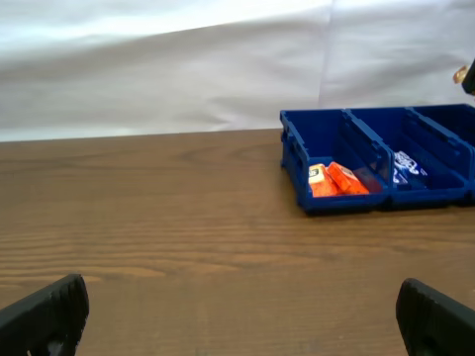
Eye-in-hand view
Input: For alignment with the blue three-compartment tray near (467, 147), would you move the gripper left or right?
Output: right
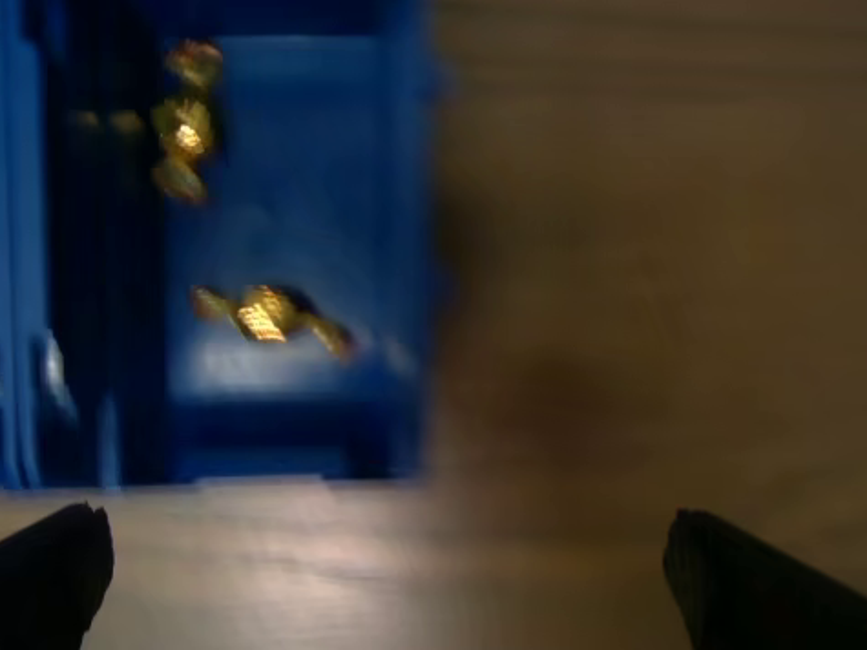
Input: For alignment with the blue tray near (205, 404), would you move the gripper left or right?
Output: left
